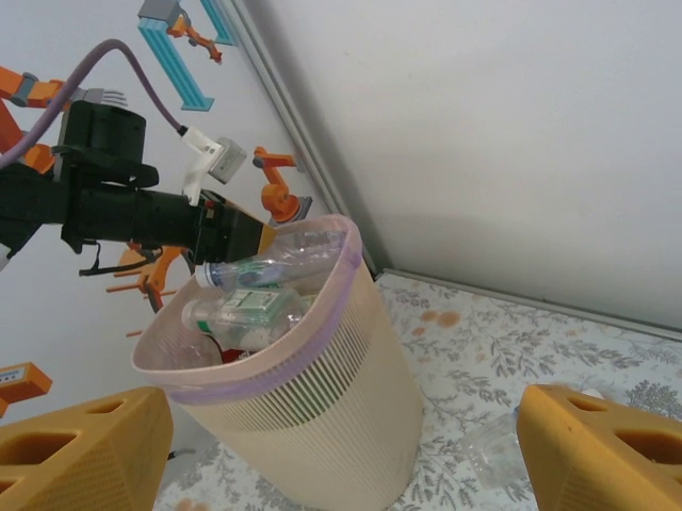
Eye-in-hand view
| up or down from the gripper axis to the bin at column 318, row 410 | down |
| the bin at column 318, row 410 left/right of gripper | left |
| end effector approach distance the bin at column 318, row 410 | 227 millimetres |
